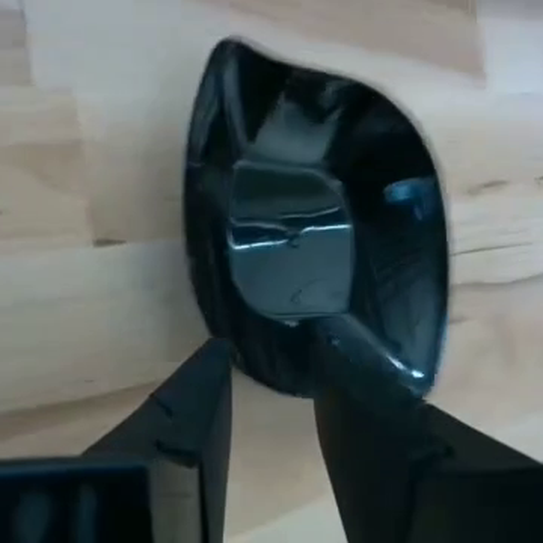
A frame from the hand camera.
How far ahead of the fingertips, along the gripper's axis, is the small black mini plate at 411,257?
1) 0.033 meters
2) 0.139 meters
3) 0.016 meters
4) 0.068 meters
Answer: 1)
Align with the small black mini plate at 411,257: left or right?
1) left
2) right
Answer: 2)
